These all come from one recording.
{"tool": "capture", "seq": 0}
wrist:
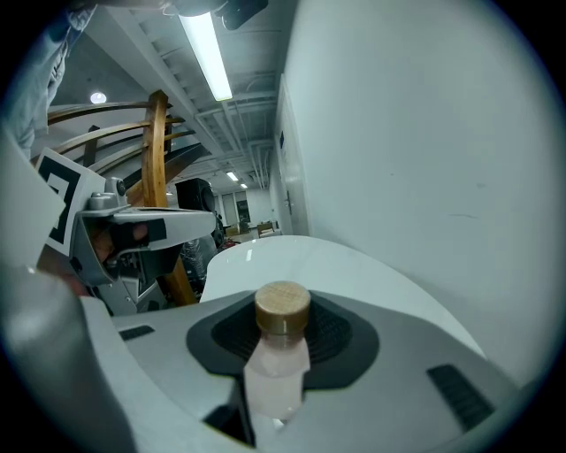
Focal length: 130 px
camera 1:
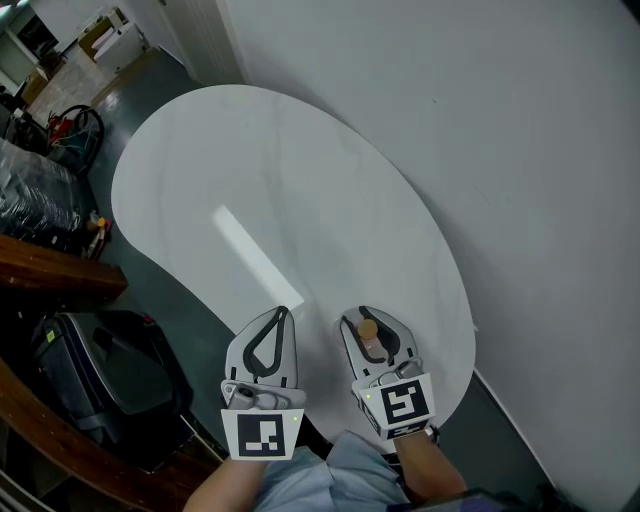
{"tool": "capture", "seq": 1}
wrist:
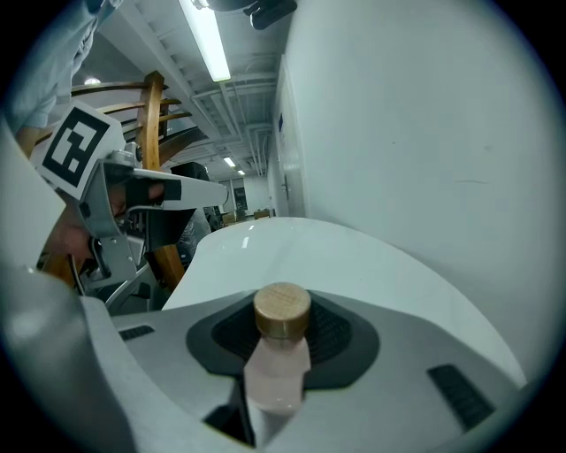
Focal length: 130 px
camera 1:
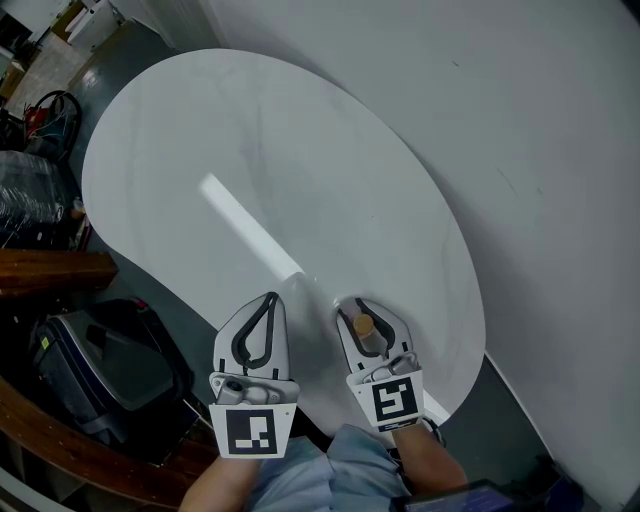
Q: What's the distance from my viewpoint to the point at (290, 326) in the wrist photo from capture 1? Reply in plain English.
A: The point at (290, 326) in the wrist photo from capture 1 sits 0.070 meters from the camera.
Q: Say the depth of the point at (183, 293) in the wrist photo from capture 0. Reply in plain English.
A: The camera is separated from the point at (183, 293) in the wrist photo from capture 0 by 0.667 meters.
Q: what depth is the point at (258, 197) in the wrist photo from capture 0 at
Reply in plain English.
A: The image puts the point at (258, 197) in the wrist photo from capture 0 at a depth of 3.222 meters.
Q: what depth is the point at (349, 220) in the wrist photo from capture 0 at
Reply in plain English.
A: From where the picture was taken, the point at (349, 220) in the wrist photo from capture 0 is about 0.423 meters away.
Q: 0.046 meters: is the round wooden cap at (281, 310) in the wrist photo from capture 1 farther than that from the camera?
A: yep
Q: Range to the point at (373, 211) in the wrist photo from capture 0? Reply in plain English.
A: From where the picture was taken, the point at (373, 211) in the wrist photo from capture 0 is about 0.306 meters away.
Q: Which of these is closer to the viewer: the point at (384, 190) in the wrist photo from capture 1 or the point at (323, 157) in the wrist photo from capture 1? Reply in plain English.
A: Comparing the point at (384, 190) in the wrist photo from capture 1 with the point at (323, 157) in the wrist photo from capture 1, the nearer to the camera is the point at (384, 190) in the wrist photo from capture 1.
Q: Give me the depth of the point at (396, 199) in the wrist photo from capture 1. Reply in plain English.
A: Measured from the camera, the point at (396, 199) in the wrist photo from capture 1 is 0.243 meters away.
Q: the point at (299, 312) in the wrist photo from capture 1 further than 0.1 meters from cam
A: nope
